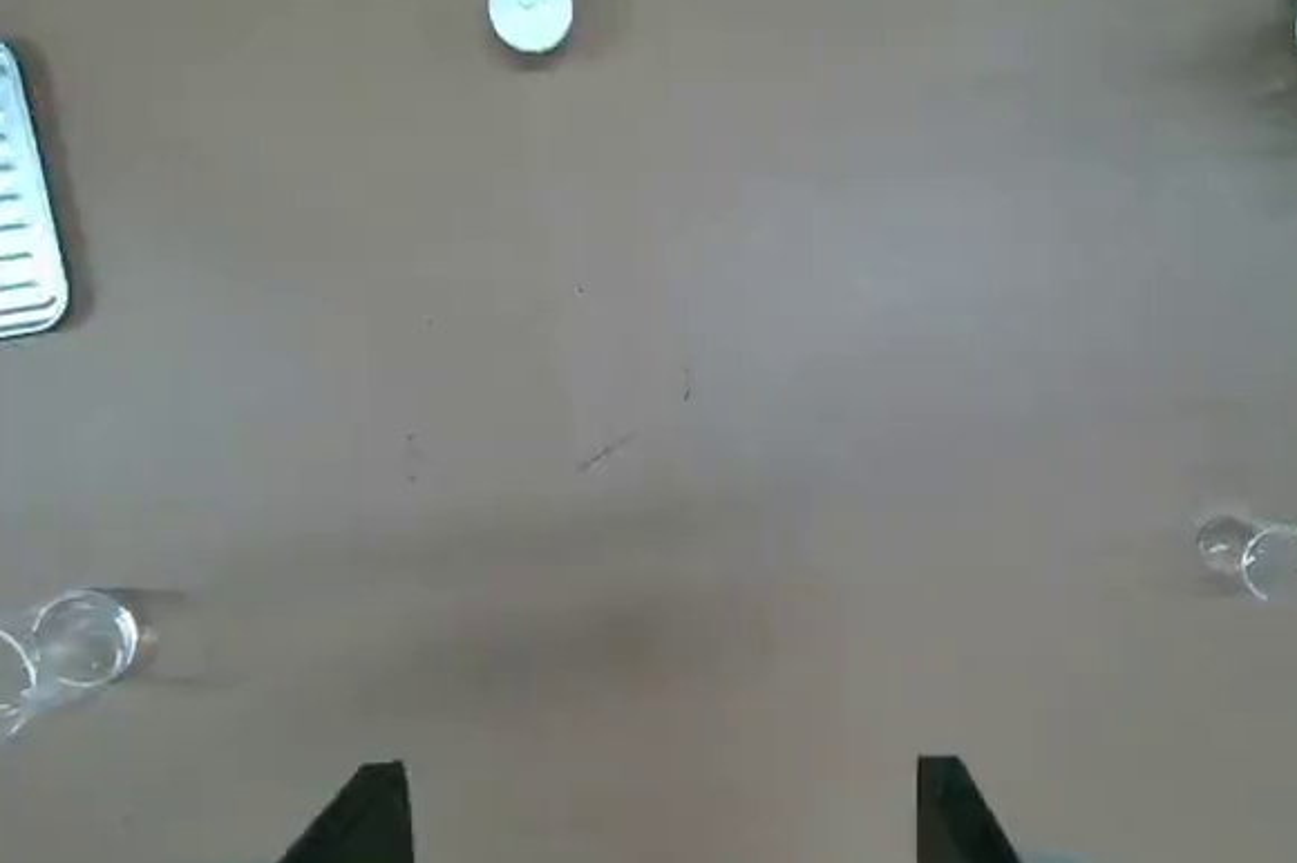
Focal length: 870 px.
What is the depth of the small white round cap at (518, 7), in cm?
53.5
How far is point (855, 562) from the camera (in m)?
0.604
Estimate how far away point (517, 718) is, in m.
0.622
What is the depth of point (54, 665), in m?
0.620
